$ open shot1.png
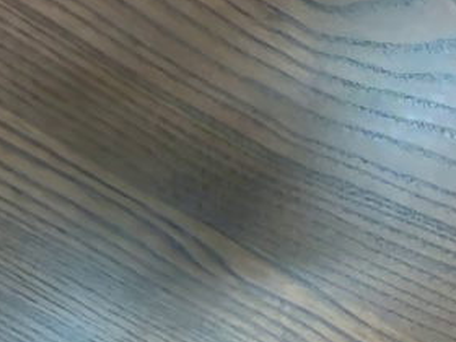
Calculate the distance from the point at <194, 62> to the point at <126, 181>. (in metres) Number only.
0.056
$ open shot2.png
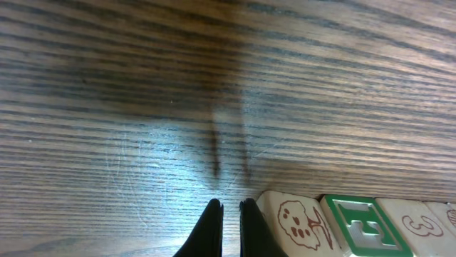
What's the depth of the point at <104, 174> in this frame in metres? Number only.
0.092
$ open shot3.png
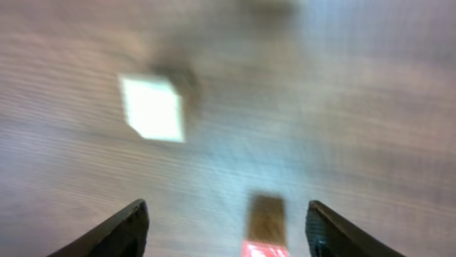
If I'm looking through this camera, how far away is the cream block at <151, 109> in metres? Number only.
0.164
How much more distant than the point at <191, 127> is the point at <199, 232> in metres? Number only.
0.043
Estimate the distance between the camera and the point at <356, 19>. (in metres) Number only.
0.120
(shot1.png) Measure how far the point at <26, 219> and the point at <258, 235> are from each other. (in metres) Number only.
0.097
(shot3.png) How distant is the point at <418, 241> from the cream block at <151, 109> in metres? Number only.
0.217
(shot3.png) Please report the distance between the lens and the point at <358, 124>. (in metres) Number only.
0.142
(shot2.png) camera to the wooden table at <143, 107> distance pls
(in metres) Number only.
0.075
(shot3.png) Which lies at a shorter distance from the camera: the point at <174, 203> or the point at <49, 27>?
point at <49, 27>
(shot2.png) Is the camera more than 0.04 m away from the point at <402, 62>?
Yes.
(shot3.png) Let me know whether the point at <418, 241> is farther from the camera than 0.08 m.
Yes.
